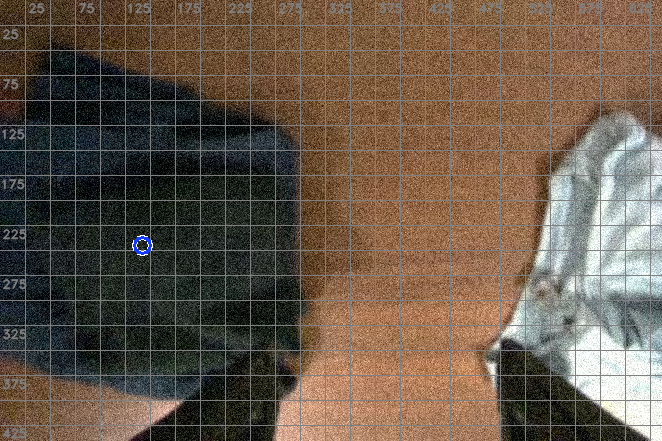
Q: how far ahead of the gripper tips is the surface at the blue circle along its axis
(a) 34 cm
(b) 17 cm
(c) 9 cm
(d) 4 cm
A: (b)
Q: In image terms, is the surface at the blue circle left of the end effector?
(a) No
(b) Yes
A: (b)
